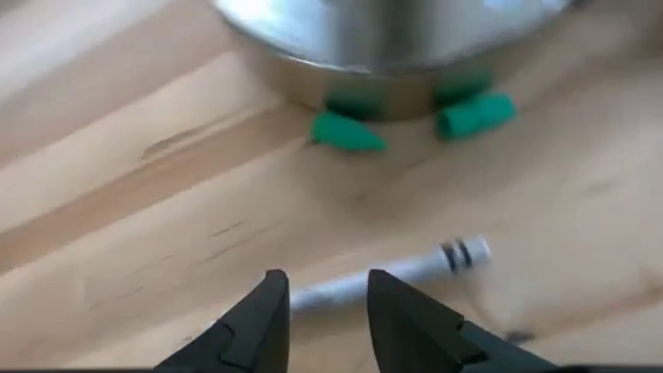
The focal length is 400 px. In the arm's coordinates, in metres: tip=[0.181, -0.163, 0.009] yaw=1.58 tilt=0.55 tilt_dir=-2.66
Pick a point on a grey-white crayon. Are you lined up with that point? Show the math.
Grey-white crayon: pixel (428, 265)
Spot straight below the gripper: (347, 282)
Gap right in the picture: about 0.026 m
Gap up in the picture: about 0.006 m
Picture right, in the arm's axes = (cos(yaw), sin(yaw)) = (cos(1.58), sin(1.58)) = (-0.009, 1.000)
Picture up, in the arm's axes = (-sin(yaw), cos(yaw)) = (-1.000, -0.009)
Move = gap right * picture right + gap up * picture up = 0.026 * (-0.009, 1.000) + 0.006 * (-1.000, -0.009) = (-0.006, 0.026) m
New position = tip + move = (0.181, -0.163) + (-0.006, 0.026) = (0.175, -0.137) m
Length of the move = sqrt((-0.006)^2 + 0.026^2) = 0.027 m
Lined up (within 0.02 m)? 0.027 >= 0.02, so no
